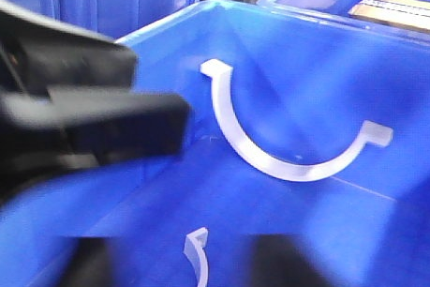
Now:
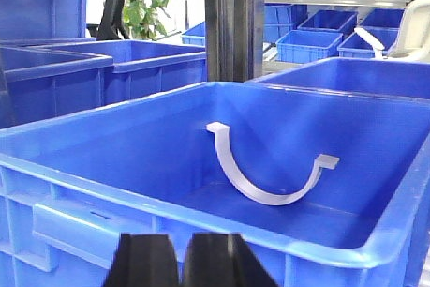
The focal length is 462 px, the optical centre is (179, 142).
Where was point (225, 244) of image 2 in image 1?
on the gripper
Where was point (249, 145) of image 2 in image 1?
[258, 94]
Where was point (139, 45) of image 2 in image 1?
out of view
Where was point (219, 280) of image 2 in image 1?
on the gripper
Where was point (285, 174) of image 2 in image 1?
[304, 137]
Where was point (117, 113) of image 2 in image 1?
hidden
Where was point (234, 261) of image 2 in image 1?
on the gripper
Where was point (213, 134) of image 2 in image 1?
[209, 79]
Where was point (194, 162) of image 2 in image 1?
hidden
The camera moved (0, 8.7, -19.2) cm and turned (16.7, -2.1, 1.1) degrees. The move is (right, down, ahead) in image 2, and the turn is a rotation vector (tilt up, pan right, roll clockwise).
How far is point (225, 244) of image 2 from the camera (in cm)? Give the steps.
In image 1: it moves with the camera, so can't triangulate
Depth by eye ≈ 11.2 cm
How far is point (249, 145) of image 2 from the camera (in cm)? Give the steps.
In image 1: (258, 94)
Lens distortion: small
With the camera's turn undone = (258, 94) rotated by (-16.7, 2.1, -1.1) degrees = (277, 228)
Disparity in y = 228 - 145 = 83 px
Pixels from centre = 228 - 142 = 86 px
Depth = (focal length × move down - pixels from centre × move ahead) / disparity = (462 × 8.7 - 86 × (-19.2)) / 83 = (4019.4 - (-1651.2)) / 83 = 5670.6 / 83 = 68.3 cm
